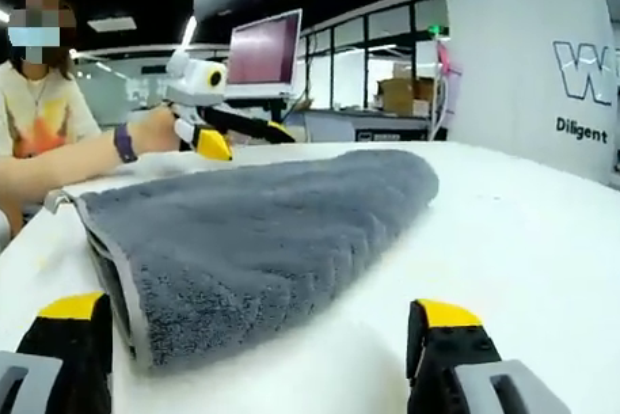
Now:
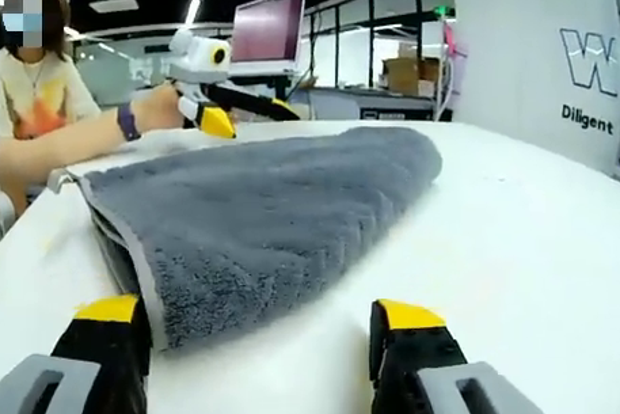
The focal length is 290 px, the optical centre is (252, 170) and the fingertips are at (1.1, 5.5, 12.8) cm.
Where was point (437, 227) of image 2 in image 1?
[432, 249]
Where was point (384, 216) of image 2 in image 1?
[377, 240]
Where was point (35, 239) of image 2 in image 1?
[31, 257]
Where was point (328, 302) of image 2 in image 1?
[318, 325]
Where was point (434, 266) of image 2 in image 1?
[428, 289]
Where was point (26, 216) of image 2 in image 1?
[22, 235]
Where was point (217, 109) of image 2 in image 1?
[213, 131]
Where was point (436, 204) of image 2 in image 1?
[431, 225]
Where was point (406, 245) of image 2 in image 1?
[399, 268]
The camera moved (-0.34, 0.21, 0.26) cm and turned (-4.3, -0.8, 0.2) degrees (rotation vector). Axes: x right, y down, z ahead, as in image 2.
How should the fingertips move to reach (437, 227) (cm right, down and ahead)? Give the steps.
Same point in image 1: (432, 249)
Lens distortion: too large to triangulate
Depth: about 21.1 cm
Right of the camera: about 16.1 cm
Down from the camera: about 4.9 cm
Offset = (right, down, depth) - fingertips = (16.1, 4.9, 21.1) - (1.1, 5.5, 12.8) = (15.0, -0.6, 8.3) cm
Between the fingers? no
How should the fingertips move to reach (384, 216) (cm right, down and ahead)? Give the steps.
Same point in image 1: (377, 240)
Lens distortion: too large to triangulate
Depth: about 18.6 cm
Right of the camera: about 9.2 cm
Down from the camera: about 3.2 cm
Offset = (right, down, depth) - fingertips = (9.2, 3.2, 18.6) - (1.1, 5.5, 12.8) = (8.1, -2.3, 5.8) cm
Between the fingers? no
